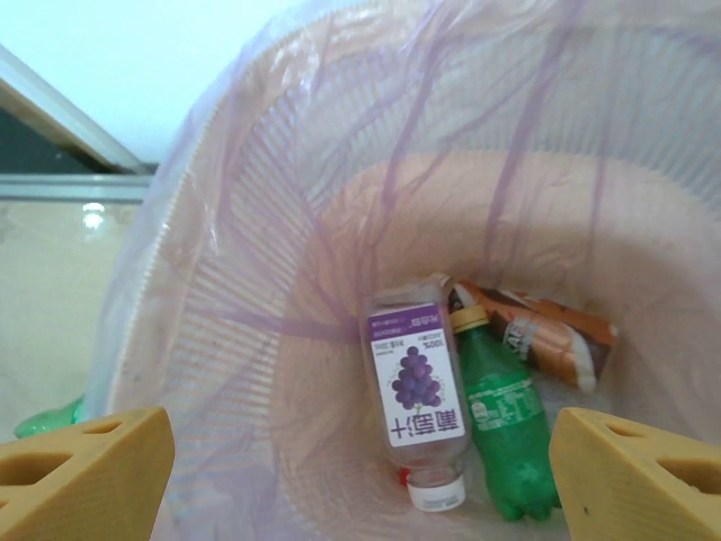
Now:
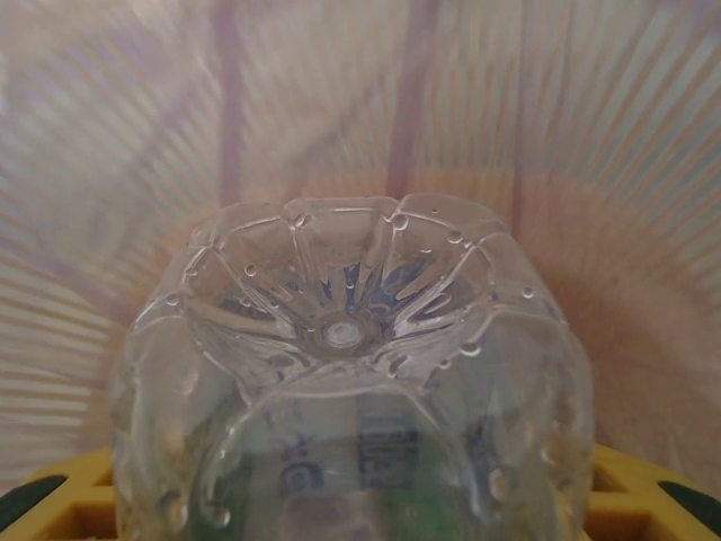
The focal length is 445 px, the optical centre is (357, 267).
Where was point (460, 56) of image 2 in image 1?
[569, 78]
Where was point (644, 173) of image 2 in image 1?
[687, 162]
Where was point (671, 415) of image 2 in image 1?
[693, 341]
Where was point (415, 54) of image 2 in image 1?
[541, 75]
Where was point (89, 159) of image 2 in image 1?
[332, 122]
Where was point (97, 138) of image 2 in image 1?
[341, 109]
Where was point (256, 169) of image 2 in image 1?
[419, 140]
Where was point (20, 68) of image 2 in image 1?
[323, 68]
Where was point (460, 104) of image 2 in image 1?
[565, 107]
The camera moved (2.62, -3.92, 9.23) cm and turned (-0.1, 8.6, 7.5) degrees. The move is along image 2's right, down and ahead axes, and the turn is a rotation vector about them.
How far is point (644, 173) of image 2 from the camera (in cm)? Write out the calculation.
Same point in image 1: (687, 162)
Lens distortion: small
Corrected for the turn = (687, 162) rotated by (0.1, -8.6, -7.5) degrees = (579, 136)
Shift in x = 579 − 644 = -65 px
Pixels from centre = 579 − 357 = 222 px
Depth = (focal length × move right − pixels from centre × move ahead) ÷ shift = (445 × 2.62 − 222 × 9.23) ÷ (-65) = (1165.9 − 2049.06) ÷ (-65) = -883.16 ÷ (-65) = 13.6 cm
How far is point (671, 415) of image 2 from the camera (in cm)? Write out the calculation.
Same point in image 1: (693, 341)
Lens distortion: small
Corrected for the turn = (693, 341) rotated by (0.1, -8.6, -7.5) degrees = (604, 297)
Shift in y = 297 − 415 = -118 px
Pixels from centre = 297 − 267 = 30 px
Depth = (focal length × move down − pixels from centre × move ahead) ÷ shift = (445 × (-3.92) − 30 × 9.23) ÷ (-118) = (-1744.4 − 276.9) ÷ (-118) = -2021.3 ÷ (-118) = 17.1 cm
